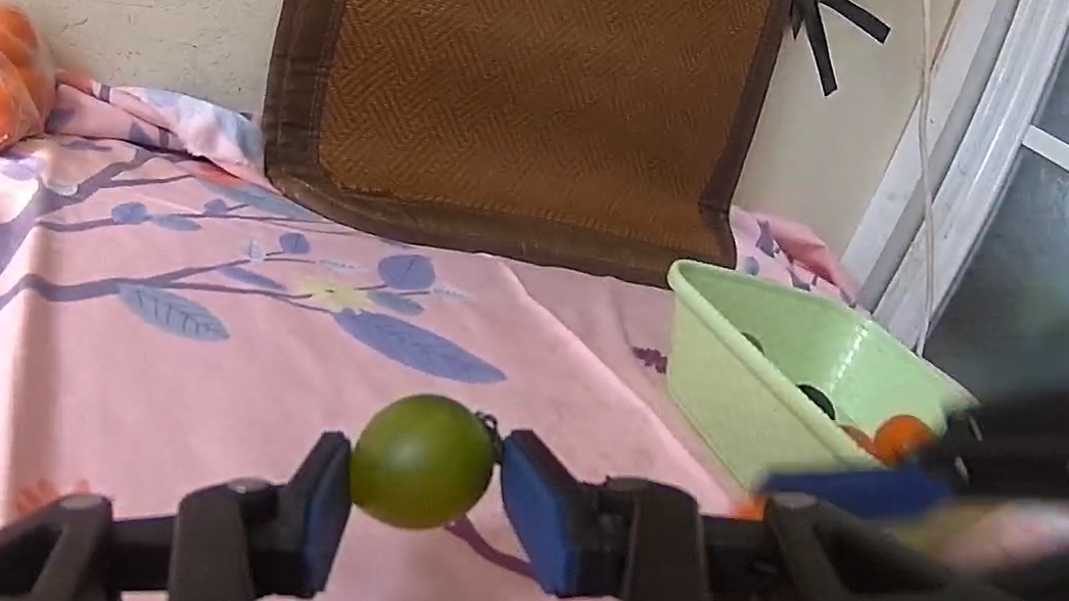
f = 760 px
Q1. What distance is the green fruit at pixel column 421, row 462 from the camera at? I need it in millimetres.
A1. 136 millimetres

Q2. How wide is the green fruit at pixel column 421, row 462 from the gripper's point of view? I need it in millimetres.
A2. 25 millimetres

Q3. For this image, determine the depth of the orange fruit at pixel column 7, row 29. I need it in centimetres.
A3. 33.6 centimetres

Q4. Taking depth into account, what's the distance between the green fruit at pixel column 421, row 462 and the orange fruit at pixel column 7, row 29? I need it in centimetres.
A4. 33.9 centimetres

